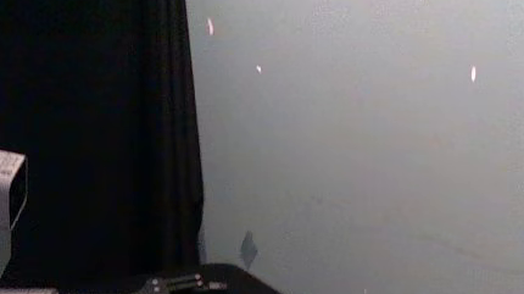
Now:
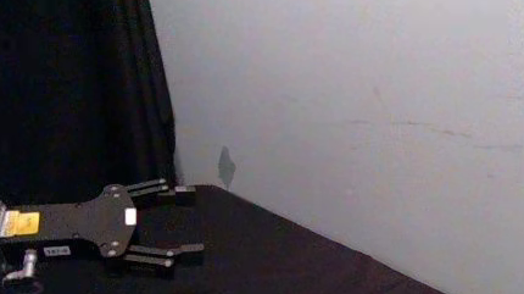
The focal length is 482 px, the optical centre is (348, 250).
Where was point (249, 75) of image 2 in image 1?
[280, 172]
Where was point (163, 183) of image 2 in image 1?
[198, 279]
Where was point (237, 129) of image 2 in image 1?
[262, 218]
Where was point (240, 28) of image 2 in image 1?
[276, 131]
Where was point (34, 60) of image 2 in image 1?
[85, 140]
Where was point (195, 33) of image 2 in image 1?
[234, 129]
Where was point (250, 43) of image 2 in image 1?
[284, 145]
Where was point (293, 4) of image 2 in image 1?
[326, 119]
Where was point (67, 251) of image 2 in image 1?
out of view
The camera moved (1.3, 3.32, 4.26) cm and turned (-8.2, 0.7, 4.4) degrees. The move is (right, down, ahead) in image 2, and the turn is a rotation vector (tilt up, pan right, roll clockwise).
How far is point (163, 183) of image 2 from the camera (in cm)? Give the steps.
In image 1: (198, 279)
Lens distortion: small
With the camera's turn undone = (198, 279) rotated by (8.2, -0.7, -4.4) degrees = (192, 222)
Shift in y = 222 - 183 = 39 px
Pixels from centre = 222 - 250 = -28 px
Depth = (focal length · move down - pixels from centre · move ahead) / shift = (482 · 3.32 - (-28) · 4.26) / 39 = (1600.24 - (-119.28)) / 39 = 1719.52 / 39 = 44.1 cm
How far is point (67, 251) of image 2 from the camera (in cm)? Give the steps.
In image 1: out of view, so can't triangulate
Depth ≈ 37.6 cm
